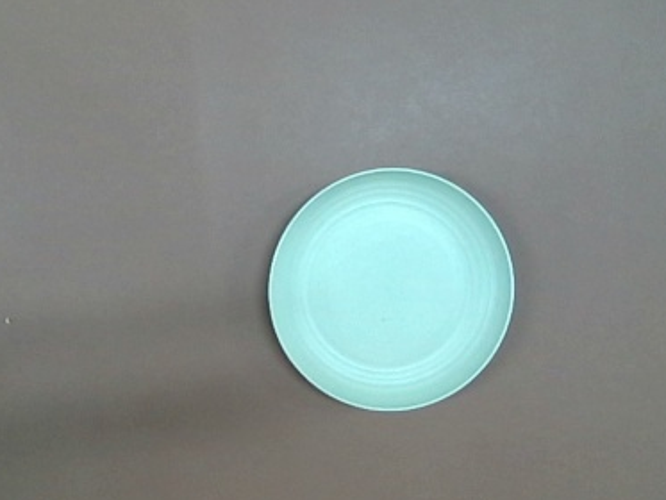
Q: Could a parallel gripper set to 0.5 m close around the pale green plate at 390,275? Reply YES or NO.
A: YES
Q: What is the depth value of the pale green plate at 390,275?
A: Approx. 0.644 m
